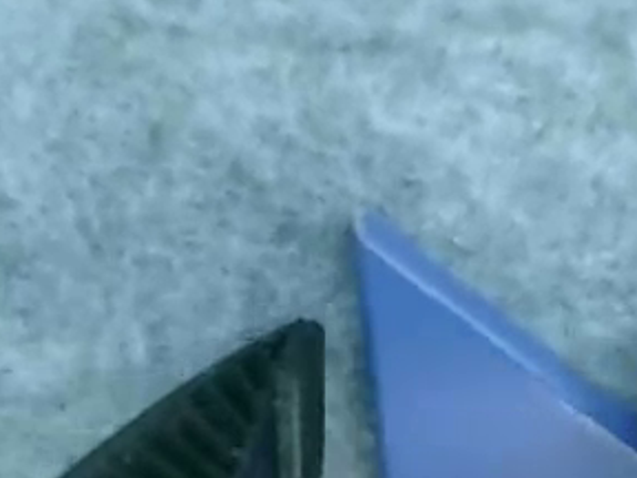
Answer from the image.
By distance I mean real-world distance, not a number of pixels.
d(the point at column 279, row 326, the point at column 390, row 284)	19 mm
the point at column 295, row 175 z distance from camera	115 mm
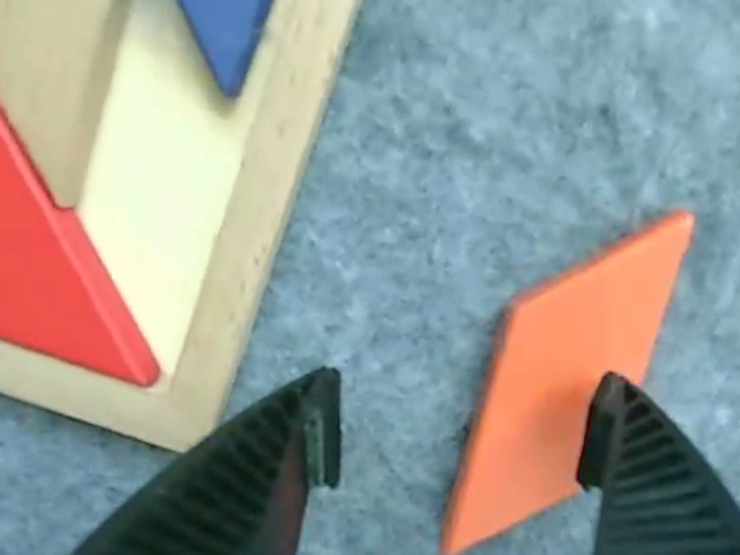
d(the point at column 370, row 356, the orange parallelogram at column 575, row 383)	37 mm
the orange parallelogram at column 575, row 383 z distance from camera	129 mm
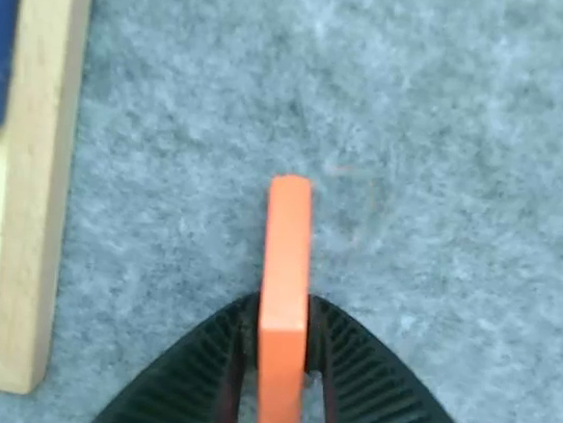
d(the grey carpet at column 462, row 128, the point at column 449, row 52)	16 mm
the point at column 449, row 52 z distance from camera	95 mm
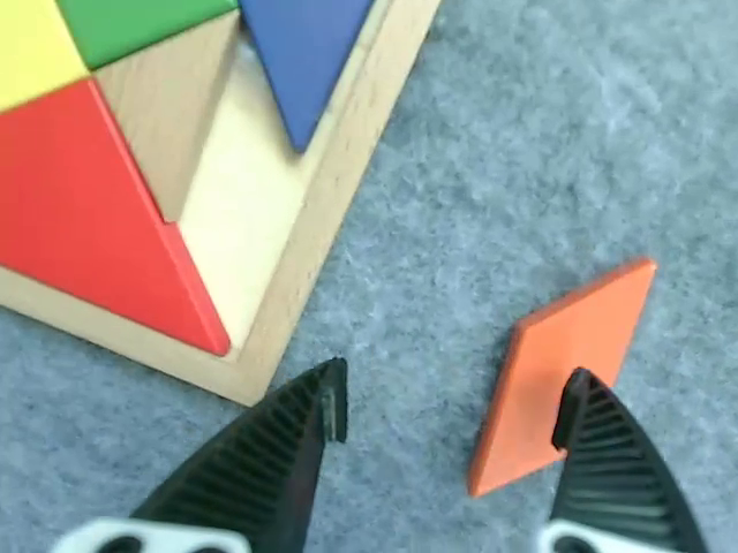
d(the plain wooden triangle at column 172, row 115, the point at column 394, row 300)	66 mm
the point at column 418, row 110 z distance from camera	121 mm
